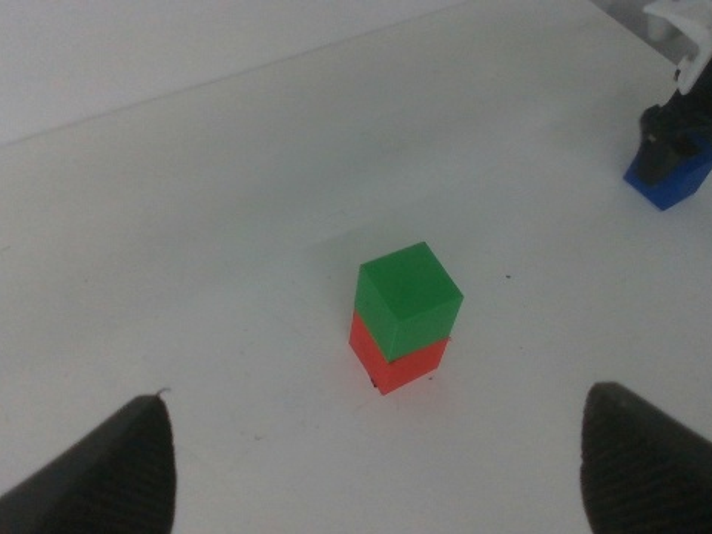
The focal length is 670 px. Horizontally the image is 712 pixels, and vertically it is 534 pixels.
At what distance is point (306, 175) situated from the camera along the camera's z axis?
611mm

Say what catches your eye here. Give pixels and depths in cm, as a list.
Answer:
- green cube (408,294): 41.9 cm

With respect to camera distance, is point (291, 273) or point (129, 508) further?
point (291, 273)

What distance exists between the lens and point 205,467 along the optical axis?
44.9 centimetres

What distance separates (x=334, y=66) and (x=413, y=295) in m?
0.37

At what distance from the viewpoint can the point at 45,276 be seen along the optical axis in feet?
1.75

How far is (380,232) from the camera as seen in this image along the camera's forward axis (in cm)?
57.6

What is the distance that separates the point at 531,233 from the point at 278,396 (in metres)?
0.26

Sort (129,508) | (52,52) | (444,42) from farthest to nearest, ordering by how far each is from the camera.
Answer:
1. (444,42)
2. (52,52)
3. (129,508)

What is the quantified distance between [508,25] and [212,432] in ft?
1.84

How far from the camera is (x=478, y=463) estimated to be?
0.46m

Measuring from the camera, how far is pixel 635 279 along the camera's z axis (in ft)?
1.84

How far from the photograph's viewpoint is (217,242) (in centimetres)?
56.1

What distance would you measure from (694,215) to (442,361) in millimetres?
286

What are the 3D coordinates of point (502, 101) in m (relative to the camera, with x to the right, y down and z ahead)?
(0.149, -0.169, 0.686)

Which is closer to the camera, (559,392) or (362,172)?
(559,392)

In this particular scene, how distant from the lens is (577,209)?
60.3 cm

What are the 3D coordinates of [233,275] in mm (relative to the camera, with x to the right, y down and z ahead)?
(-99, 7, 542)
